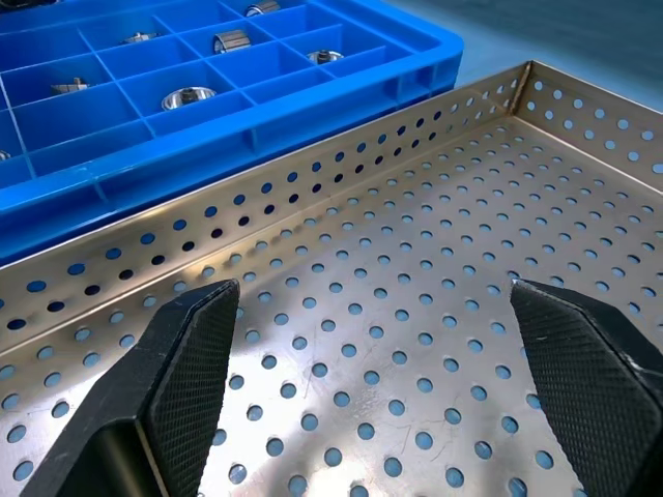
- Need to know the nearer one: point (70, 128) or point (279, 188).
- Between point (70, 128) and point (279, 188), the lens is nearest to point (279, 188).
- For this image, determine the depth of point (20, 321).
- Point (20, 321) sits 163 mm from the camera.
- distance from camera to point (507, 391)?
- The camera sees point (507, 391) at a depth of 158 mm.
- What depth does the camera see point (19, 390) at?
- Point (19, 390) is at a depth of 155 mm.
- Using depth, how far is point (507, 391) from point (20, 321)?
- As the crow flies, point (507, 391) to point (20, 321) is 195 mm.
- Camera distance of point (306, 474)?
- Along the camera's viewing axis, point (306, 474) is 138 mm out.
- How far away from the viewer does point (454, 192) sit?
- The depth of point (454, 192) is 237 mm.
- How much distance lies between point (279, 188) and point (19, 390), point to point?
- Point (279, 188) and point (19, 390) are 136 mm apart.
